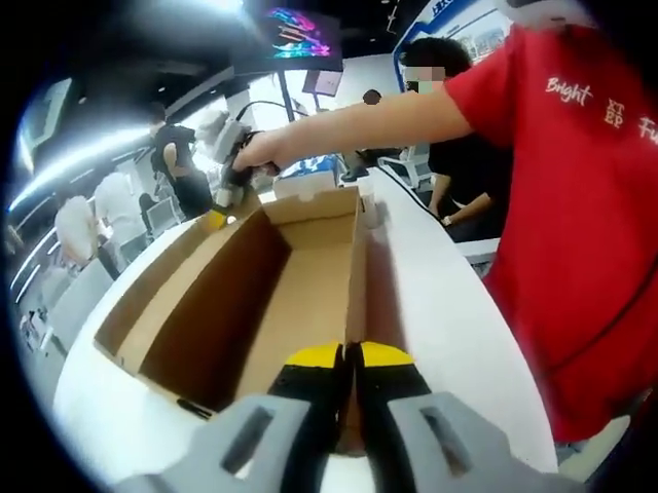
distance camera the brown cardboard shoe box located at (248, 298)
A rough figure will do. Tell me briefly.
Somewhere near 23 centimeters.

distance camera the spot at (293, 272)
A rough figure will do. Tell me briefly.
Somewhere near 29 centimeters.

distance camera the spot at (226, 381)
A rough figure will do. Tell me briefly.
Somewhere near 15 centimeters.

